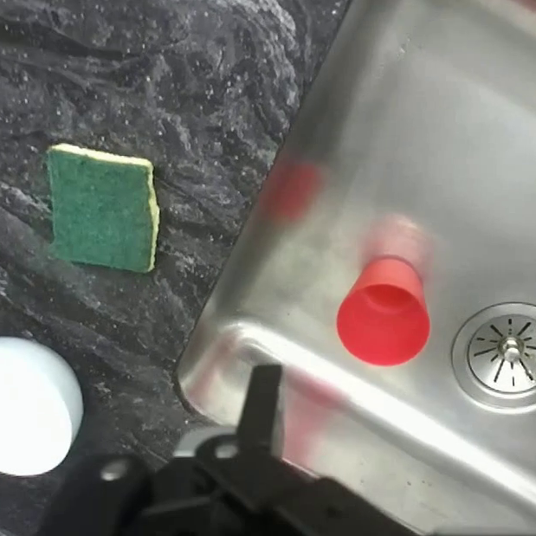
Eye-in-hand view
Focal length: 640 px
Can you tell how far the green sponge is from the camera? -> Approximately 43.4 cm.
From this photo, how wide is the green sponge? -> Approximately 7.6 cm.
